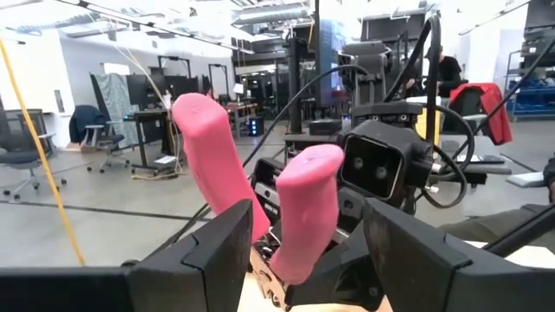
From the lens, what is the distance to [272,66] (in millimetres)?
5964

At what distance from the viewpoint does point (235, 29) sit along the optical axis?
5.624 m

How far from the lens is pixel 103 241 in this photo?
2.357m

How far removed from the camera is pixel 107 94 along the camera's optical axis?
440.6 centimetres

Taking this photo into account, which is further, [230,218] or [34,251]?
[34,251]

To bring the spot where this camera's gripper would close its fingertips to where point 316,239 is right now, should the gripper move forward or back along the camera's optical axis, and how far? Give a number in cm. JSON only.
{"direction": "back", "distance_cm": 2.4}

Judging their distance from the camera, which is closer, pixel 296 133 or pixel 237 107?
pixel 296 133

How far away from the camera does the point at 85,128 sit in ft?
14.464

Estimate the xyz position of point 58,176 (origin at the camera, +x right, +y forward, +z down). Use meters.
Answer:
(-3.330, 4.180, 0.263)

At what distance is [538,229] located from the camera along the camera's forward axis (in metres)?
0.392

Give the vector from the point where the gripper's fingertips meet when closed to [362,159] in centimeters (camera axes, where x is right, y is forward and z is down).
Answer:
(5.1, 9.6, -1.8)

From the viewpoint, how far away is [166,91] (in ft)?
14.117

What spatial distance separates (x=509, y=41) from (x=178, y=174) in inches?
241.64

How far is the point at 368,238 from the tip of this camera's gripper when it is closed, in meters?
0.026

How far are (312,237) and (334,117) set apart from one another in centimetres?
112.2

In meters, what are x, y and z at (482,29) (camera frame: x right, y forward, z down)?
(3.595, 4.922, -2.289)

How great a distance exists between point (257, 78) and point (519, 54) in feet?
16.150

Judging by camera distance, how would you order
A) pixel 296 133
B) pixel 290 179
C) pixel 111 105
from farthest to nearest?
pixel 111 105 > pixel 296 133 > pixel 290 179

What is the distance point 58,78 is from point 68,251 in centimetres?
408.0

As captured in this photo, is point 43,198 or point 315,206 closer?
point 315,206

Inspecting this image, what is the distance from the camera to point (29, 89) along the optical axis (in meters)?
4.695

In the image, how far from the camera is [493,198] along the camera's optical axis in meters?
2.689

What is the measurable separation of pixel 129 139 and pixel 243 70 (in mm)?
2661

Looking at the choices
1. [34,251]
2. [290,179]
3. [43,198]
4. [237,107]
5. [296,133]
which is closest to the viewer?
[290,179]

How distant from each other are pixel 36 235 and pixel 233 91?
4.123m

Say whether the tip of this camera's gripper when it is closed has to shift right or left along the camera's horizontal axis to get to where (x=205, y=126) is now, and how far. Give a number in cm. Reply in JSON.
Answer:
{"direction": "left", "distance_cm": 3.5}

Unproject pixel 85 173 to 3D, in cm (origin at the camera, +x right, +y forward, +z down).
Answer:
(-302.8, 433.6, 23.1)
